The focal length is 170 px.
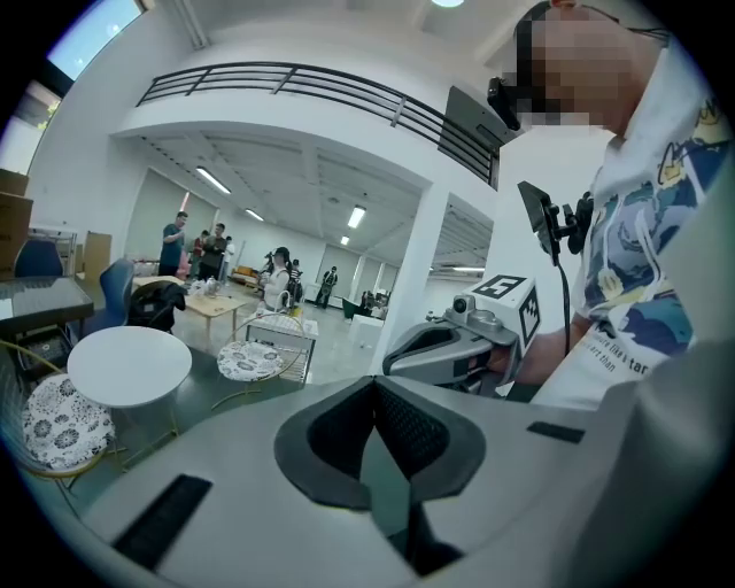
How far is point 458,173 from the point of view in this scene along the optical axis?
1613mm

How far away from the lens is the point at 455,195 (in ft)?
5.48

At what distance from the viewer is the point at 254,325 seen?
143.0cm

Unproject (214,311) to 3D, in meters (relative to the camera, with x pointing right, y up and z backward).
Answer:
(-1.537, -0.177, -1.378)

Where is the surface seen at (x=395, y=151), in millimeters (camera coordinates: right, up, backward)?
(262, 1431, -1435)

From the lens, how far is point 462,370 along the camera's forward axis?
13.8 centimetres

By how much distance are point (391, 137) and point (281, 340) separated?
2301mm

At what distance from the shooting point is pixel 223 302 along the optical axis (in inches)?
66.75

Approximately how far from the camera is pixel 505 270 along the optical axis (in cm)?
164.8

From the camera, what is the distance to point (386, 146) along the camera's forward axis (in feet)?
4.63

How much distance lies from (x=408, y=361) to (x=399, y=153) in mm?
1985

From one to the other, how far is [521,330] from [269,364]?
1.17 meters

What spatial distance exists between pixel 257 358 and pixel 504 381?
3.929 ft

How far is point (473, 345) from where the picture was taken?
141 millimetres

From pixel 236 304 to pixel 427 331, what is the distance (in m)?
2.34

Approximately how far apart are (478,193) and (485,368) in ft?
7.72

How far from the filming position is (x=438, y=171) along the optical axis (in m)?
1.56

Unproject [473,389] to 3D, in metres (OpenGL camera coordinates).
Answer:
(0.107, -0.099, -0.149)
